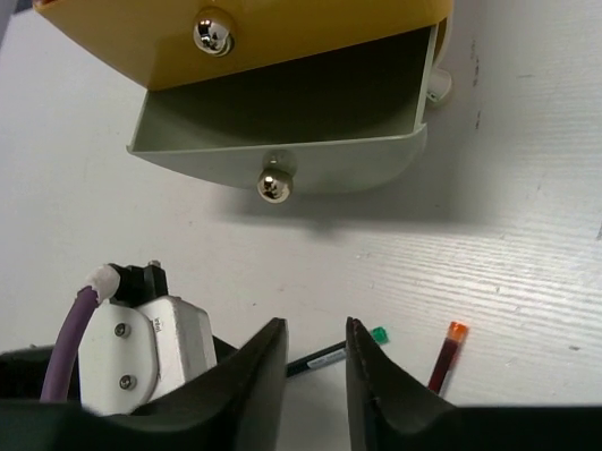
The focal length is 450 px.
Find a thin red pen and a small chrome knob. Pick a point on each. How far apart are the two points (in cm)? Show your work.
Thin red pen: at (456, 334), depth ≈ 26.4 cm
Small chrome knob: at (274, 187), depth ≈ 28.1 cm
Difference across the image ≈ 14.3 cm
Depth difference = 28.1 - 26.4 = 1.7 cm
Distance = sqrt(difference across the image^2 + depth difference^2) = sqrt(14.3^2 + 1.7^2) = 14.4 cm
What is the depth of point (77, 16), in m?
0.246
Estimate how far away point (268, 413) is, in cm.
11.1
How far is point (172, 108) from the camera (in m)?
0.325
